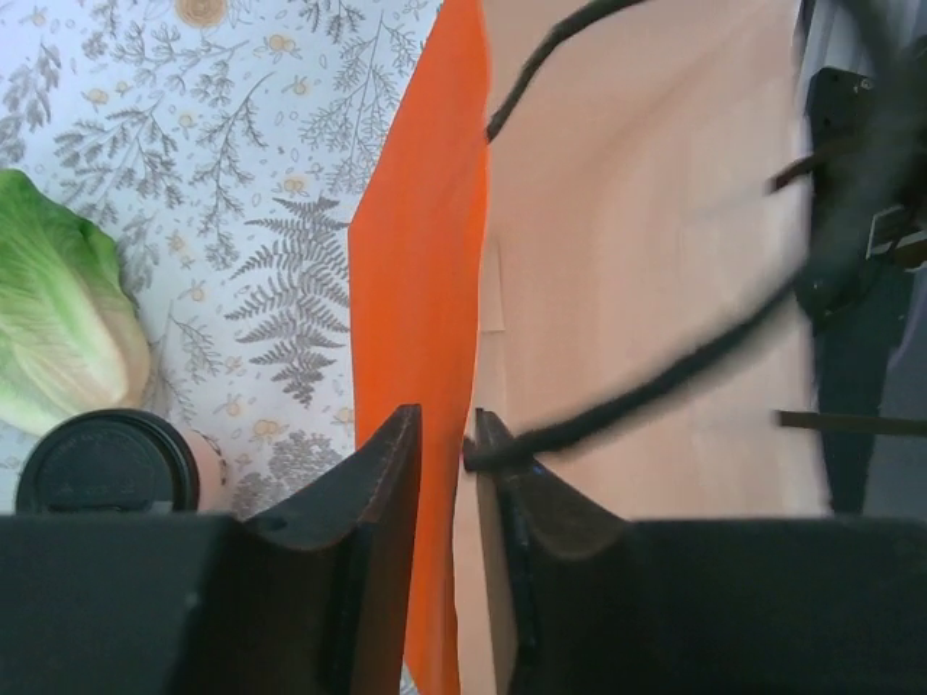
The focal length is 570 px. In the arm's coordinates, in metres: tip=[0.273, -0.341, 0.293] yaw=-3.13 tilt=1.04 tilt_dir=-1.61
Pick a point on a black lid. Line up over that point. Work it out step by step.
Black lid: pixel (105, 459)
Where the gripper would land: (419, 434)
Offset right in the picture ≈ -0.163 m
Offset up in the picture ≈ -0.016 m
Picture right, in the arm's axes = (cos(yaw), sin(yaw)) = (cos(-3.13), sin(-3.13)) = (-1.000, -0.012)
Picture up, in the arm's axes = (-sin(yaw), cos(yaw)) = (0.012, -1.000)
Move = offset right * picture right + offset up * picture up = -0.163 * (-1.000, -0.012) + (-0.016) * (0.012, -1.000) = (0.163, 0.018) m
Target = tip + move = (0.273, -0.341) + (0.163, 0.018) = (0.436, -0.323) m
Distance to move = sqrt(0.163^2 + 0.018^2) = 0.164 m
Lined up already (within 0.02 m)? 0.164 >= 0.02, so no
